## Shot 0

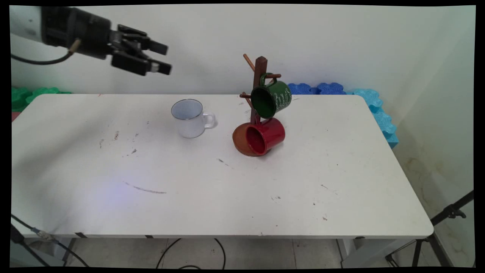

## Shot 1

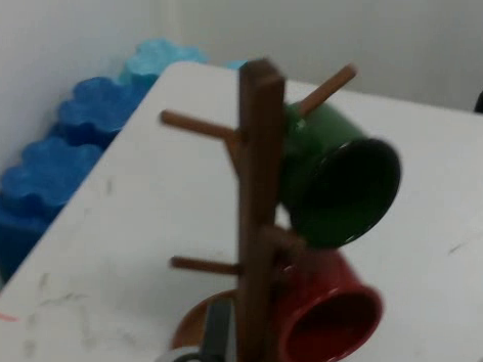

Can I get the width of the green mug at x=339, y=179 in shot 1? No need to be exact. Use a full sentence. To grasp the green mug at x=339, y=179 in shot 1, the gripper must open about 85 millimeters.
